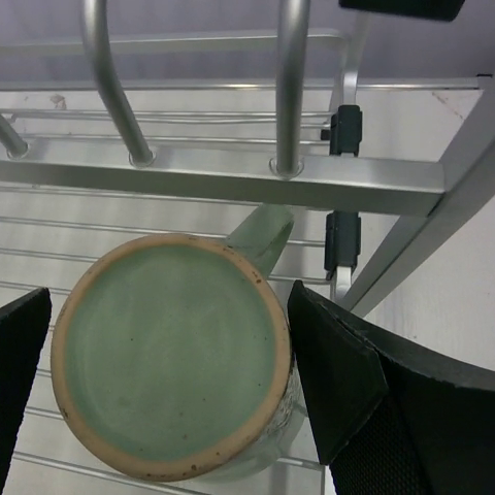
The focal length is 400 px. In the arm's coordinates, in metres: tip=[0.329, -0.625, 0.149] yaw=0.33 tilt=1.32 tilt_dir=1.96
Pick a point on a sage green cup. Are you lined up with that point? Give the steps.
Sage green cup: pixel (176, 378)
Spot straight below the gripper: (168, 317)
Gap right in the picture ≈ 0.009 m
Gap up in the picture ≈ -0.026 m
Picture right, in the arm's axes = (cos(yaw), sin(yaw)) = (cos(0.33), sin(0.33)) = (0.946, 0.324)
Picture up, in the arm's axes = (-sin(yaw), cos(yaw)) = (-0.324, 0.946)
Move = gap right × picture right + gap up × picture up = 0.009 × (0.946, 0.324) + (-0.026) × (-0.324, 0.946) = (0.017, -0.022) m
Target = tip + move = (0.329, -0.625) + (0.017, -0.022) = (0.346, -0.647) m
Distance to move = √(0.017² + (-0.022)²) = 0.028 m
Lined up (within 0.02 m)? 0.028 ≥ 0.02, so no
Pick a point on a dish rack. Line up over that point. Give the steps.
Dish rack: pixel (27, 210)
Spot straight below the gripper: (168, 317)
Gap right in the picture ≈ -0.154 m
Gap up in the picture ≈ 0.139 m
Picture right, in the arm's axes = (cos(yaw), sin(yaw)) = (cos(0.33), sin(0.33)) = (0.946, 0.324)
Picture up, in the arm's axes = (-sin(yaw), cos(yaw)) = (-0.324, 0.946)
Move = gap right × picture right + gap up × picture up = -0.154 × (0.946, 0.324) + 0.139 × (-0.324, 0.946) = (-0.191, 0.082) m
Target = tip + move = (0.329, -0.625) + (-0.191, 0.082) = (0.138, -0.543) m
Distance to move = √((-0.191)² + 0.082²) = 0.208 m
Lined up before the move (within 0.02 m)? 0.208 ≥ 0.02, so no
